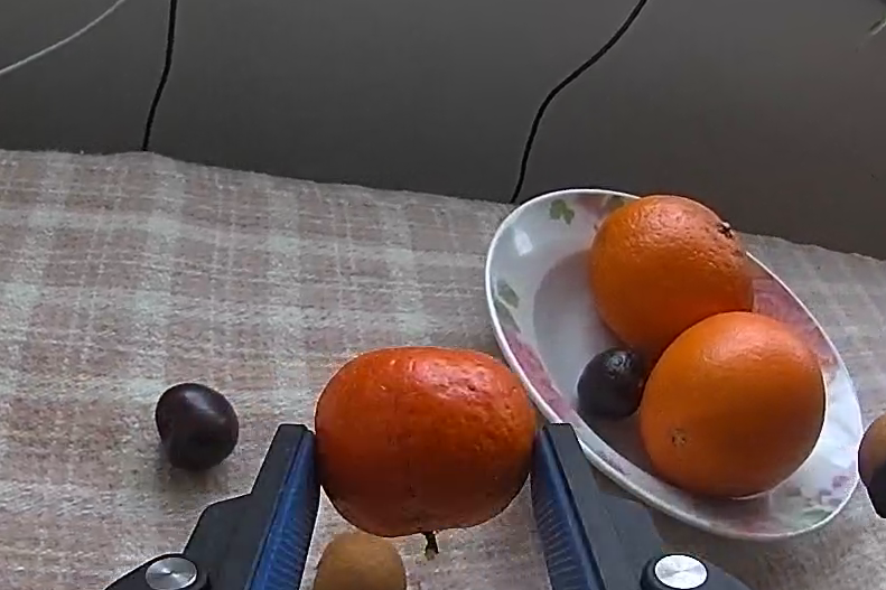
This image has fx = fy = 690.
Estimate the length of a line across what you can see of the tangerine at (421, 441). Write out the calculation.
Real span ≈ 3.3 cm
Opposite edges: (407, 535), (436, 348)
Span in pixels = √((436 - 407)² + (535 - 348)²) = 189 px
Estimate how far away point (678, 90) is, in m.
0.47
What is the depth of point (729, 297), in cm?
24.8
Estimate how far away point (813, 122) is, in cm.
52.6
